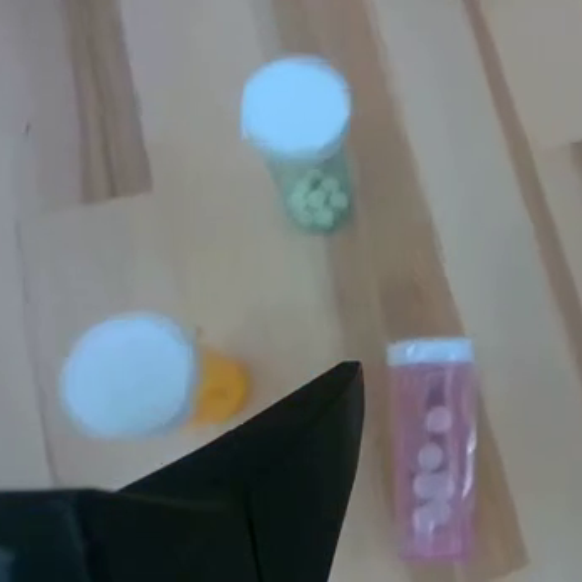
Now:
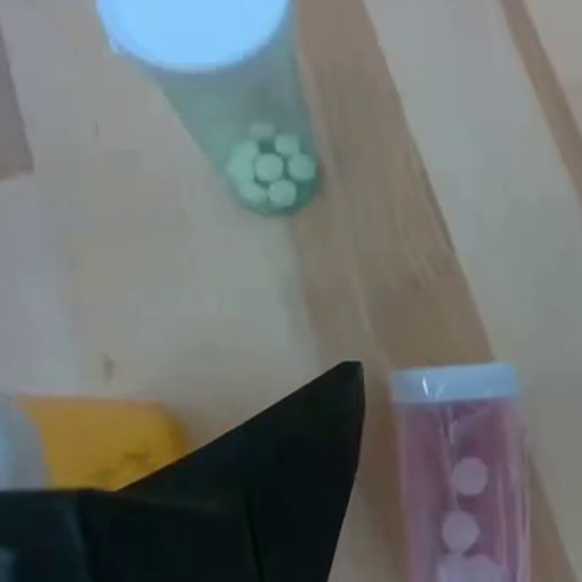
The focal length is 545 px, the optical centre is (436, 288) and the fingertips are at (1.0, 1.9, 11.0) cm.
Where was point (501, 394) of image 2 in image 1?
[462, 359]
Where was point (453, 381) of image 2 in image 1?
[429, 351]
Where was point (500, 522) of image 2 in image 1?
[456, 449]
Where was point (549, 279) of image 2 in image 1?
[508, 286]
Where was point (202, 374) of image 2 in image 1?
[260, 337]
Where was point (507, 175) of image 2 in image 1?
[485, 211]
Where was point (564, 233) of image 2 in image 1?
[522, 256]
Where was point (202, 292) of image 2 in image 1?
[263, 283]
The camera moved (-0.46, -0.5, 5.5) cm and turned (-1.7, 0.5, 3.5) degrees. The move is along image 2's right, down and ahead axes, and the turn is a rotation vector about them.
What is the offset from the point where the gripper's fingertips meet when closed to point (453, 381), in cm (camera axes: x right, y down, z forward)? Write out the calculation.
Match in image 1: (429, 351)
Lens distortion: small
Without the rotation = (429, 351) rotated by (1.7, -0.5, -3.5) degrees = (428, 335)
Shift in y = 335 − 381 = -46 px
Pixels from centre = 335 − 288 = 47 px
Depth = (focal length × move down − pixels from centre × move ahead) / shift = (545 × (-0.5) − 47 × 5.5) / (-46) = (-272.5 − 258.5) / (-46) = -531 / (-46) = 11.5 cm
Right of the camera = (x − centre x) × depth / focal length = (453 − 436) × 11.5 / 545 = 0.4 cm
Down from the camera = (y − centre y) × depth / focal length = (381 − 288) × 11.5 / 545 = 2.0 cm
From the fingertips = (right, down, depth) − fingertips = (0.4, 2.0, 11.5) − (1.0, 1.9, 11.0) = (-0.6, 0.1, 0.5) cm
Is that point where the fingertips would close? yes
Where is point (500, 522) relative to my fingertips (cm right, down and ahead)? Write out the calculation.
Match in image 1: (456, 449)
Lens distortion: small
Without the rotation = (456, 449) rotated by (1.7, -0.5, -3.5) degrees = (460, 430)
Shift in y = 430 − 522 = -92 px
Pixels from centre = 430 − 288 = 142 px
Depth = (focal length × move down − pixels from centre × move ahead) / shift = (545 × (-0.5) − 142 × 5.5) / (-92) = (-272.5 − 781) / (-92) = -1053.5 / (-92) = 11.5 cm
Right of the camera = (x − centre x) × depth / focal length = (500 − 436) × 11.5 / 545 = 1.4 cm
Down from the camera = (y − centre y) × depth / focal length = (522 − 288) × 11.5 / 545 = 4.9 cm
From the fingertips = (right, down, depth) − fingertips = (1.4, 4.9, 11.5) − (1.0, 1.9, 11.0) = (0.4, 3.0, 0.5) cm
Is that point where the fingertips would close? no
